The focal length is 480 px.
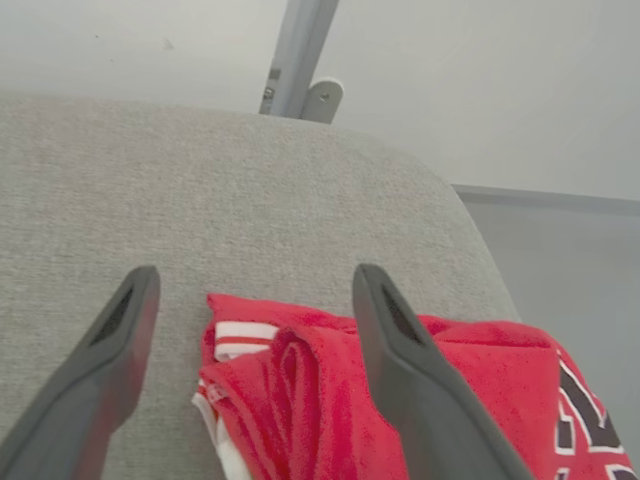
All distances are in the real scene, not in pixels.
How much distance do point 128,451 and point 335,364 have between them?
0.097m

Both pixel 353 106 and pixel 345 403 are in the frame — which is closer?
pixel 345 403

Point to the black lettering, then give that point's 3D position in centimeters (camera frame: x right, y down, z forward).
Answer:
[594, 429], at (13.8, 9.5, 27.2)

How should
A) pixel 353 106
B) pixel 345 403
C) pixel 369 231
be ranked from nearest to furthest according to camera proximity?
pixel 345 403, pixel 369 231, pixel 353 106

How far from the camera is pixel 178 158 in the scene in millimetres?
317

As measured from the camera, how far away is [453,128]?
70.6cm

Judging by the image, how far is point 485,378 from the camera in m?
0.218

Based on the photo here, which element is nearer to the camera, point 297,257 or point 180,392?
point 180,392

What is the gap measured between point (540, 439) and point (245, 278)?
154 millimetres

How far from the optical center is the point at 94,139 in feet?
0.990

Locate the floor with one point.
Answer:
(594, 285)

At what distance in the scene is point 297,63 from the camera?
509mm

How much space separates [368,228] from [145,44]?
270mm

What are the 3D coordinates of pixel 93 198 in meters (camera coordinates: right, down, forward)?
(-0.136, -0.024, 0.270)

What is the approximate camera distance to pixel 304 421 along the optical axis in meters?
0.172

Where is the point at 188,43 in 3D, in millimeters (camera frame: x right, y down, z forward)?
(-123, -186, 426)

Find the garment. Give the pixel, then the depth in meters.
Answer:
(304,391), 0.178 meters

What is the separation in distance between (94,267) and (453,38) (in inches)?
19.71

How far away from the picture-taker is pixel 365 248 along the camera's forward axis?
32.6cm

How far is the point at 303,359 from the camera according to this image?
0.185 m
